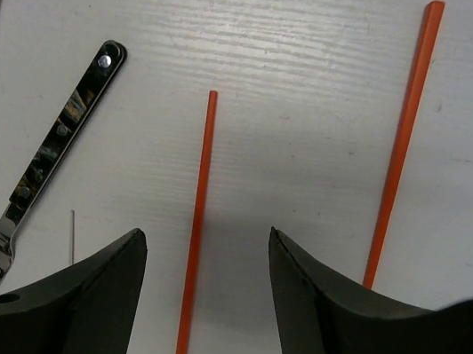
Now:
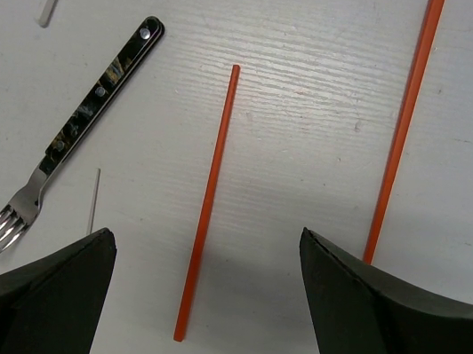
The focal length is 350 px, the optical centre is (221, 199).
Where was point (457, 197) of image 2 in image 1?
[458, 219]
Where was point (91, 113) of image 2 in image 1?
[54, 154]
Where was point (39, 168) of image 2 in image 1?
[6, 216]
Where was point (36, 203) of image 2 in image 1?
[9, 251]
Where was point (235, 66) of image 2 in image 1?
[212, 93]
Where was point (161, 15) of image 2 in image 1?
[120, 36]
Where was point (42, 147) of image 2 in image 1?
[5, 191]
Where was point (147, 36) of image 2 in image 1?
[107, 64]
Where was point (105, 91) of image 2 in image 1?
[67, 130]
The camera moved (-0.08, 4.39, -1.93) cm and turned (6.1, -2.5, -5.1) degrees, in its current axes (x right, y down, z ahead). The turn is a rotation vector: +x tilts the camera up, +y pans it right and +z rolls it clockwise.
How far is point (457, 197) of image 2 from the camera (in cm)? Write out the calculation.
In image 1: (458, 219)
Lens distortion: small
Without the rotation = (458, 219) rotated by (-6.1, 2.5, 5.1) degrees = (480, 281)
Shift in y = 281 - 197 = 84 px
Pixels from centre = 281 - 199 = 82 px
Depth = (focal length × move down - pixels from centre × move ahead) / shift = (350 × 4.39 - 82 × (-1.93)) / 84 = (1536.5 - (-158.26)) / 84 = 1694.76 / 84 = 20.2 cm
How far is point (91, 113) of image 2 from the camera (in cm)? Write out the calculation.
In image 1: (54, 154)
Lens distortion: small
Without the rotation = (54, 154) rotated by (-6.1, 2.5, 5.1) degrees = (77, 178)
Shift in y = 178 - 113 = 65 px
Pixels from centre = 178 - 199 = -21 px
Depth = (focal length × move down - pixels from centre × move ahead) / shift = (350 × 4.39 - (-21) × (-1.93)) / 65 = (1536.5 - 40.53) / 65 = 1495.97 / 65 = 23.0 cm
